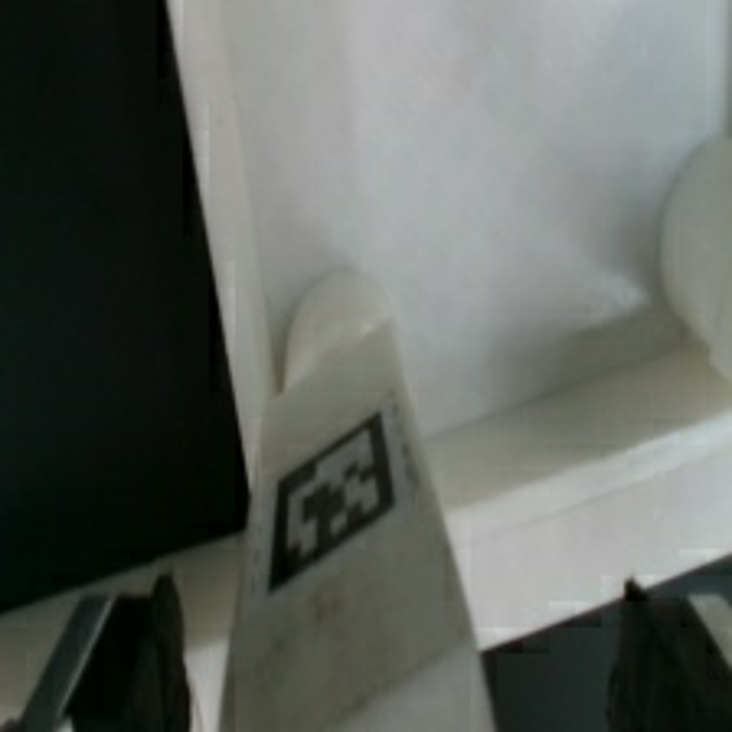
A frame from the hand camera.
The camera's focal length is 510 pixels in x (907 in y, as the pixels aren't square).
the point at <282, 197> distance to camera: 143 millimeters.
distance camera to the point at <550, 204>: 152 millimeters.
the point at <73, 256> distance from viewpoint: 140 millimeters.
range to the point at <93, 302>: 143 millimeters.
